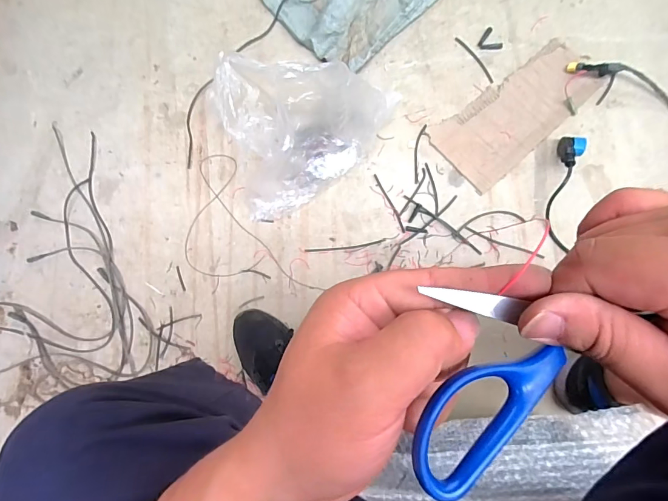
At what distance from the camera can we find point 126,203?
31.72 inches

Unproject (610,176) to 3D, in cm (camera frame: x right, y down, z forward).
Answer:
(48.6, -13.0, 68.8)

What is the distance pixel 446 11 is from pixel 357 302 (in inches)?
31.47

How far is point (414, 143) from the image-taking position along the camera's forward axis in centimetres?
73.4

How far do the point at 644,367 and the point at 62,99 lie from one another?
1.068 metres

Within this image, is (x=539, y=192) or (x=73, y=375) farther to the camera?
(x=73, y=375)

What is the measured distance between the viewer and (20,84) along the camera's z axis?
872 millimetres

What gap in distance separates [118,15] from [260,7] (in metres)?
0.324

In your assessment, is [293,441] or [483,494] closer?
[293,441]

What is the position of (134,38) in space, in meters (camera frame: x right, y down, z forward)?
(-0.432, -0.459, 0.846)

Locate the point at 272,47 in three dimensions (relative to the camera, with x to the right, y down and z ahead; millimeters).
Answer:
(-127, -417, 800)

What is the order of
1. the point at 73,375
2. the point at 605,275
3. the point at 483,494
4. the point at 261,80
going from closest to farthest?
the point at 605,275, the point at 483,494, the point at 261,80, the point at 73,375

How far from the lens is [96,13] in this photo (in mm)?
862

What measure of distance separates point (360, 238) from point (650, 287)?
60.0 cm

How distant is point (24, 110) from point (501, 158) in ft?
3.299

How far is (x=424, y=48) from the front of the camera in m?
0.754

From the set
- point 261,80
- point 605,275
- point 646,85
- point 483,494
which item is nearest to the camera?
point 605,275

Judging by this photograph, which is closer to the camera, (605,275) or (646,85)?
(605,275)

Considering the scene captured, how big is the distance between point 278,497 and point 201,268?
66.8cm

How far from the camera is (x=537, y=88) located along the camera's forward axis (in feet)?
2.345

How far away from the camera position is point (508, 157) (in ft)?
2.317

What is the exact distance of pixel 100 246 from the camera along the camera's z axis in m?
0.797

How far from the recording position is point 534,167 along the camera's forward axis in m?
0.705
